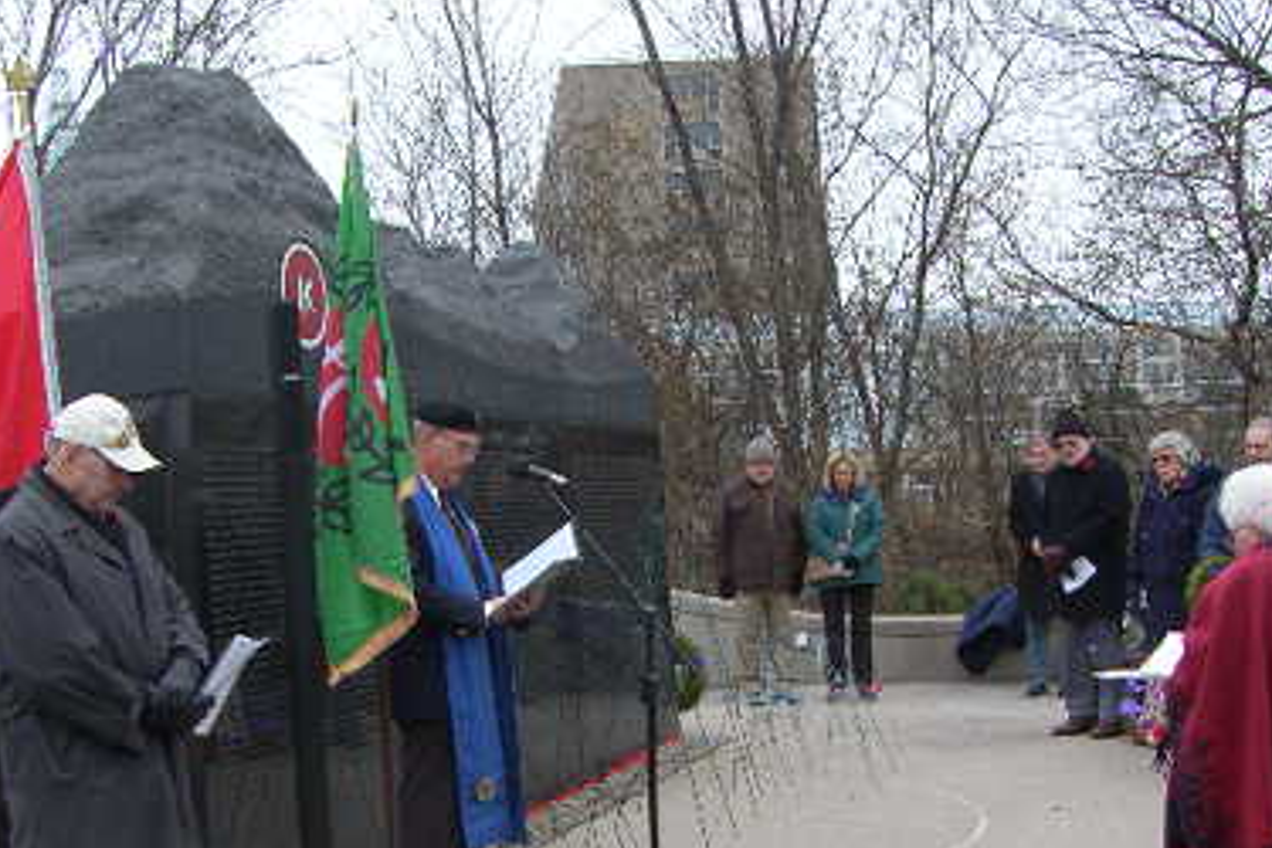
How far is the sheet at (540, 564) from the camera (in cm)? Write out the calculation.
Edge pixels: (501, 586), (577, 539)
True size ≈ 27.5 cm
Size in pixels = √((577 − 501)² + (586 − 539)²) = 89 px
Focal length ≈ 1760 px
Depth = focal length × true size / size in pixels = 1760 × 27.5 / 89 = 543.8 cm
